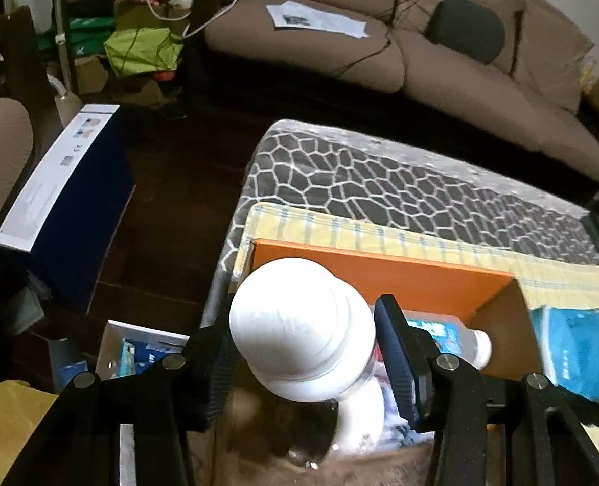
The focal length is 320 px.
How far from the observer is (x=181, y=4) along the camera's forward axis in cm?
72.8

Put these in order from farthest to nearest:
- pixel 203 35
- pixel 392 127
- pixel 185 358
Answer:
pixel 392 127
pixel 203 35
pixel 185 358

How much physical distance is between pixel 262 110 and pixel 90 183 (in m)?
0.614

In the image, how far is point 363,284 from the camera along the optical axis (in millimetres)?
241

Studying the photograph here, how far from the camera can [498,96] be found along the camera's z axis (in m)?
0.843

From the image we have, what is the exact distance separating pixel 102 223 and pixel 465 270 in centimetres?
72.1

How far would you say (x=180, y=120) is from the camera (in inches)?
39.16

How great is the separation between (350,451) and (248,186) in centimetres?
29.3

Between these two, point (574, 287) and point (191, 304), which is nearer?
point (574, 287)

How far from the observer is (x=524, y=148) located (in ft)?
2.939

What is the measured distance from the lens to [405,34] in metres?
0.952

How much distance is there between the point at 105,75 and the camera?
95.7 centimetres

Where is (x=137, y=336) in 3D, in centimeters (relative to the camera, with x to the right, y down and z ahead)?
(-29.9, 17.7, 51.2)

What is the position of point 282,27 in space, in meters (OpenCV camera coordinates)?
(-0.050, -0.586, 0.714)

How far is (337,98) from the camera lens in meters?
0.874

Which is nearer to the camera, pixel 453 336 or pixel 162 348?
pixel 453 336

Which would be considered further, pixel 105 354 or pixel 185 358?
pixel 105 354

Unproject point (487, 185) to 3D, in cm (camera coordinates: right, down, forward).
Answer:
(32.7, -9.6, 47.4)

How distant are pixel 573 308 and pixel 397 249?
1.113 feet

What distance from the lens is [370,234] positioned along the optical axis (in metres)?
0.352

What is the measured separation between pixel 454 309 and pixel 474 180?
30.4 cm

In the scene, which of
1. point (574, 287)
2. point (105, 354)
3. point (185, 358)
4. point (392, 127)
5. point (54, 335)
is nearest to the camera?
point (185, 358)

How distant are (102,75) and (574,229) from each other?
5.248 feet
